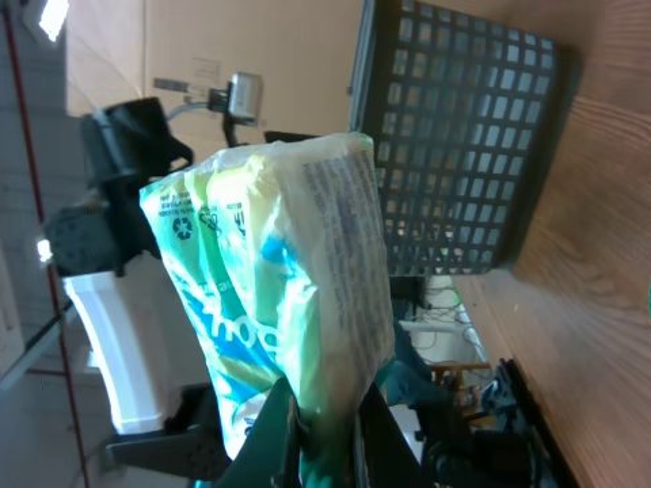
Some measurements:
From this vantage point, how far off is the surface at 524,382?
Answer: 56.1 centimeters
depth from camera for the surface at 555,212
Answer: 54.0 centimeters
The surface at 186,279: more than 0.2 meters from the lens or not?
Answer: No
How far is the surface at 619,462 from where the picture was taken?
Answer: 38.7 centimeters
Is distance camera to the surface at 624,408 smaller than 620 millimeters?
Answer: Yes
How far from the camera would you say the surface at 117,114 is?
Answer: 33.8 centimeters
